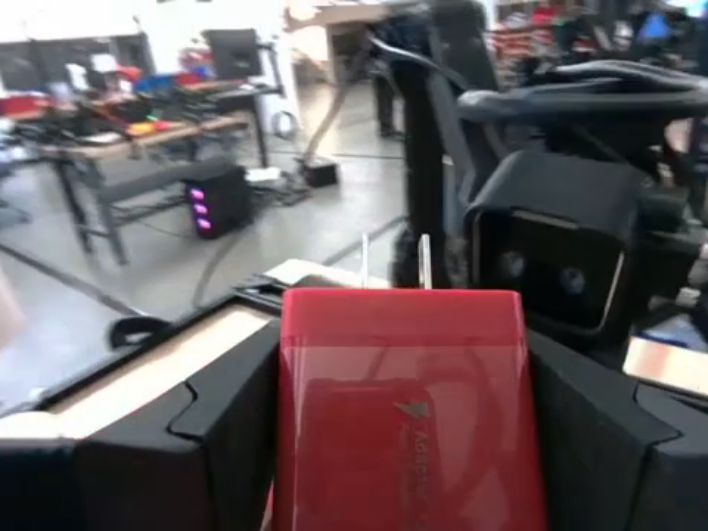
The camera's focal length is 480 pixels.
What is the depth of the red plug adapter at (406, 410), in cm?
8.3
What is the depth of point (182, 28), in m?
3.798
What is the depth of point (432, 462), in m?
0.078
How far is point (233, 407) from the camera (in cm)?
6.9
